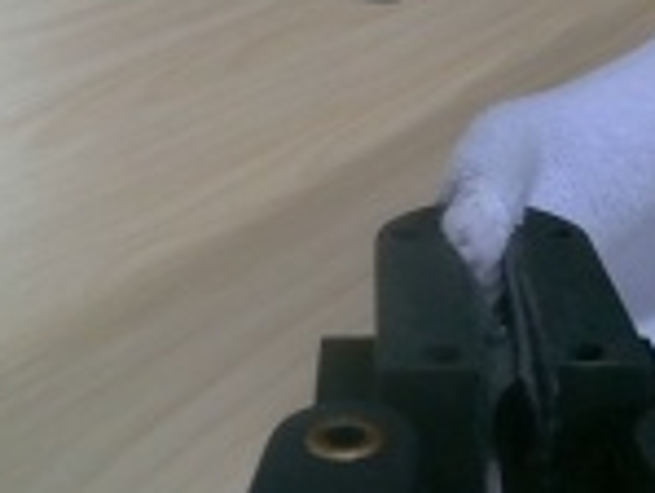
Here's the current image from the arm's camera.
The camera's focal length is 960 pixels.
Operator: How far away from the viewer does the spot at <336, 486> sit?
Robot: ~67 mm
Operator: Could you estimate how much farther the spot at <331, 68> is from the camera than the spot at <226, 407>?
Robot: ~134 mm
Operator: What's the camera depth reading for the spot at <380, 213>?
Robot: ~354 mm
